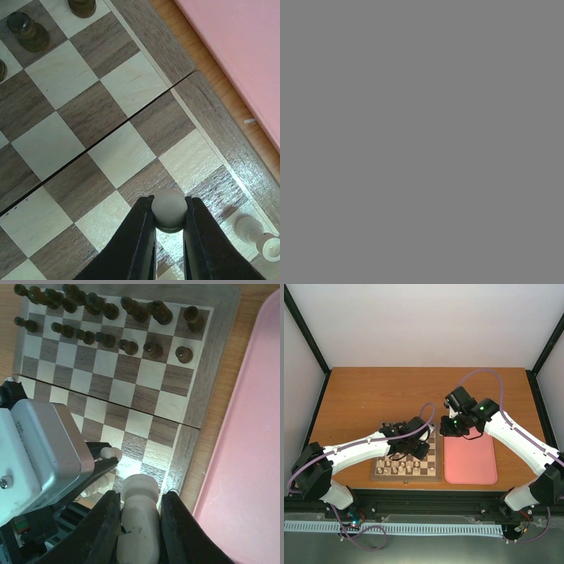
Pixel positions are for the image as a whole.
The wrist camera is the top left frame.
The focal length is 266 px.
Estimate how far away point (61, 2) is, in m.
0.155
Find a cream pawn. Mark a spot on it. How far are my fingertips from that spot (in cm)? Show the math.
Where the fingertips would meet: at (170, 214), depth ≈ 9.5 cm
Cream pawn: at (169, 209), depth ≈ 8.2 cm
Ahead = object depth − fingertip depth = 8.2 − 9.5 = -1.3 cm
Right of the fingertips ≈ 0.0 cm
Down from the fingertips ≈ -0.6 cm
Straight-line distance = √(ahead² + right² + down²) = √((-1.3)² + 0.0² + (-0.6)²) = 1.4 cm
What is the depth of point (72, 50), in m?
0.155
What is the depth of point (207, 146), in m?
0.168
